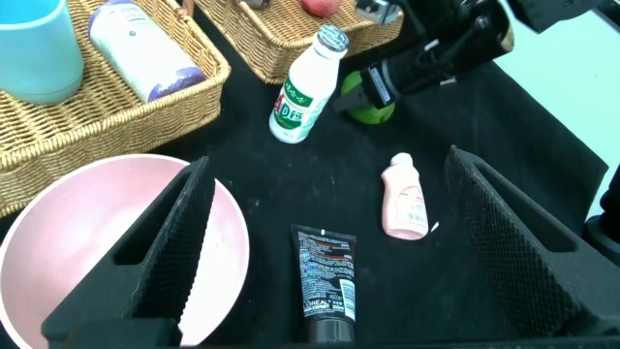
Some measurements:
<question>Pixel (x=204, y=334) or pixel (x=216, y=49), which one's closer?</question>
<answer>pixel (x=204, y=334)</answer>
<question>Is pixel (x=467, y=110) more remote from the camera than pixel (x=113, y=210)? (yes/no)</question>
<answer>yes</answer>
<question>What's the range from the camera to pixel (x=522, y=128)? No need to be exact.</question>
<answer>approx. 59 cm</answer>
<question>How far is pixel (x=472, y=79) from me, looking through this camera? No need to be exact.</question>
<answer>approx. 61 cm</answer>
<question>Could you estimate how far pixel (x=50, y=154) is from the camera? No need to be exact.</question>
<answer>approx. 23 cm</answer>
